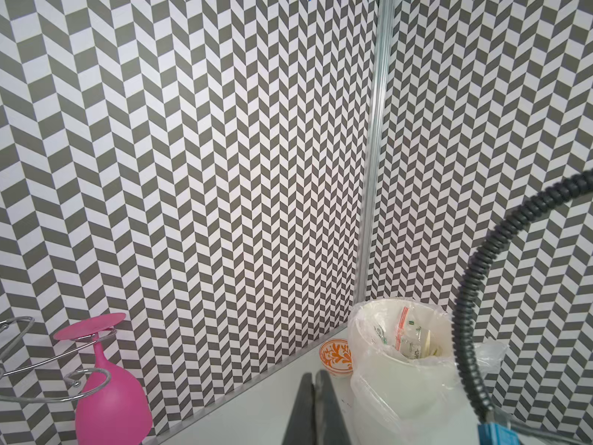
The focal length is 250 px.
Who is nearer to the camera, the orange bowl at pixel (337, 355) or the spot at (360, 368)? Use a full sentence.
Between the spot at (360, 368) and the orange bowl at pixel (337, 355), the nearer to the camera turns out to be the spot at (360, 368).
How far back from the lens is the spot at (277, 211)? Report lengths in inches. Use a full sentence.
From where the picture was taken, the spot at (277, 211) is about 22.5 inches away.
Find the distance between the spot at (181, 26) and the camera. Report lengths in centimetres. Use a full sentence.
Along the camera's viewing axis, the spot at (181, 26) is 40.5 centimetres out.
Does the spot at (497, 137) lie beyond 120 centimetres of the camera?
no
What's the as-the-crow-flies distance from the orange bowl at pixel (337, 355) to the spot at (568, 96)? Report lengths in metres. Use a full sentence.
Measured point to point, the orange bowl at pixel (337, 355) and the spot at (568, 96) are 0.664 metres apart.
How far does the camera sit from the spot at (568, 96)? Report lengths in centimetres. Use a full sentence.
The spot at (568, 96) is at a depth of 43.4 centimetres.
